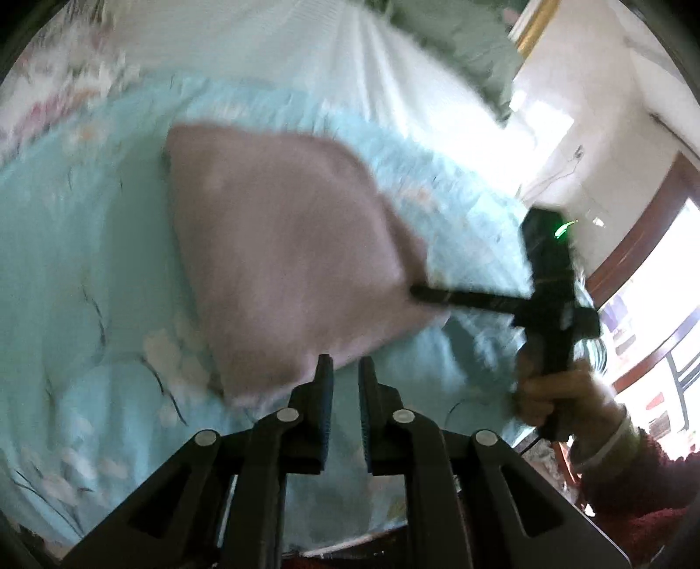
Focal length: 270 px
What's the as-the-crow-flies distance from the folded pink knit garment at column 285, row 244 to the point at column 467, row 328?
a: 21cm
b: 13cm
a

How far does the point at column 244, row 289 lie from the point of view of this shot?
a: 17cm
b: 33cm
a

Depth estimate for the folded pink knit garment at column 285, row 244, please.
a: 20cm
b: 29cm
a

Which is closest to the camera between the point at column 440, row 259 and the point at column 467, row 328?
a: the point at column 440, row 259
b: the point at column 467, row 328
b

